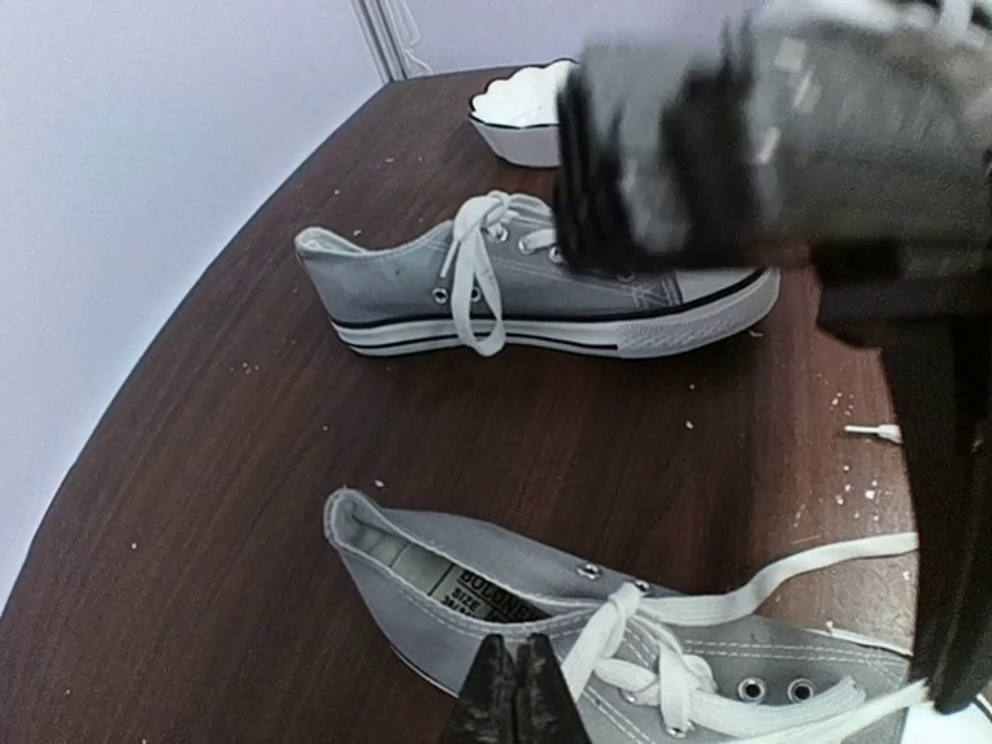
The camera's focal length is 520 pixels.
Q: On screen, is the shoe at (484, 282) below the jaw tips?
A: no
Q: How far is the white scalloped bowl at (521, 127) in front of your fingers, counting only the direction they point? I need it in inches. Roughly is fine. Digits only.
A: 13
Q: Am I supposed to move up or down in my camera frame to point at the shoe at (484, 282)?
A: up
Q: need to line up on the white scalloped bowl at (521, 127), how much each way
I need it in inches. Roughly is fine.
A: 0 right; 5 up
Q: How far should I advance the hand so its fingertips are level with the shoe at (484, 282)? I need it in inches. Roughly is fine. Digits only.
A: 7
